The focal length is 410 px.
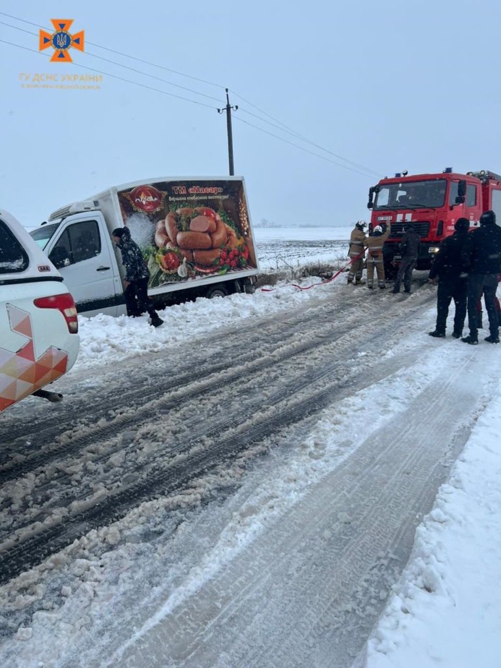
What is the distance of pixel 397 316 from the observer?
848 cm

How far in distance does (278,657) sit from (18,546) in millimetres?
1723

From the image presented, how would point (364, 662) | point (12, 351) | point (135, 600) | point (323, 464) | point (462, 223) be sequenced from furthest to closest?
point (462, 223) → point (323, 464) → point (12, 351) → point (135, 600) → point (364, 662)

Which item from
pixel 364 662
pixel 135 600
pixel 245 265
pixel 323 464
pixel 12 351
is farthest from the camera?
pixel 245 265

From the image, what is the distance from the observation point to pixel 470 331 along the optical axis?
6332 mm

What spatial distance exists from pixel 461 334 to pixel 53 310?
627 centimetres

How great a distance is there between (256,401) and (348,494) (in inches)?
69.5

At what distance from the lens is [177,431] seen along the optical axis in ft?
12.9

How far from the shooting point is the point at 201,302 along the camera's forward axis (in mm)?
9188

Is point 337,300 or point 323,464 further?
point 337,300

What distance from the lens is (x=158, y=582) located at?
2271 millimetres

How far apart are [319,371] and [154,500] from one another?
3.02 meters

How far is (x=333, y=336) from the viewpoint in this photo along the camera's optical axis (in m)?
7.00

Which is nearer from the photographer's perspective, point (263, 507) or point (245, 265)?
point (263, 507)

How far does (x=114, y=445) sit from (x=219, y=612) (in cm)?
196

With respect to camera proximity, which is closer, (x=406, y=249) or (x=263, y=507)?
(x=263, y=507)

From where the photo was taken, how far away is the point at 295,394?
15.4 ft

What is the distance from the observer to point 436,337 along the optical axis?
6.83m

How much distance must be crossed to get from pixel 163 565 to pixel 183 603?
0.29 m

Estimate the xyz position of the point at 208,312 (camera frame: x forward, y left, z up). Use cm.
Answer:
(860, 89, 45)

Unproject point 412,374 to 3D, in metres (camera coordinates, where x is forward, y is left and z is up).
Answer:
(5.10, -2.03, -0.51)

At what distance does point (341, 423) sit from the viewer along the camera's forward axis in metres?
3.95

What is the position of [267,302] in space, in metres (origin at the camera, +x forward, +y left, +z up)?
(9.81, -0.40, 0.76)
